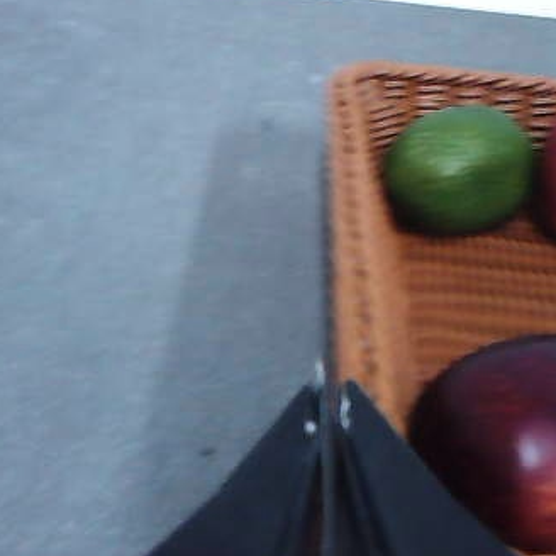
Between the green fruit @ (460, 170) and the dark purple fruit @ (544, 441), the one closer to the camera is the dark purple fruit.
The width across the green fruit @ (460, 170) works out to 0.070 m.
